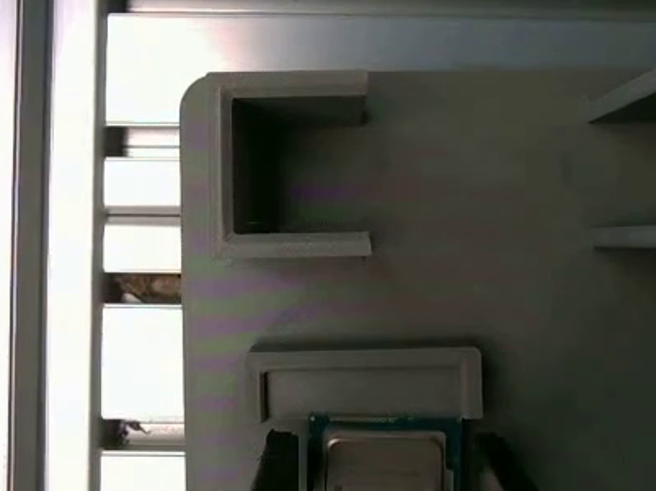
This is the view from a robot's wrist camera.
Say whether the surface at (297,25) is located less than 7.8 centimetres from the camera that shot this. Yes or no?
no
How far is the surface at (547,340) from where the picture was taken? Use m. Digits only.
0.172
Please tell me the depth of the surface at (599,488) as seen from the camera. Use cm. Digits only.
17.3
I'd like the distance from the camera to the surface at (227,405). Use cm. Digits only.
17.1
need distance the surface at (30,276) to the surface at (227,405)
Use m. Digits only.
0.066
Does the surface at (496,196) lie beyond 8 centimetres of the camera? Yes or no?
yes
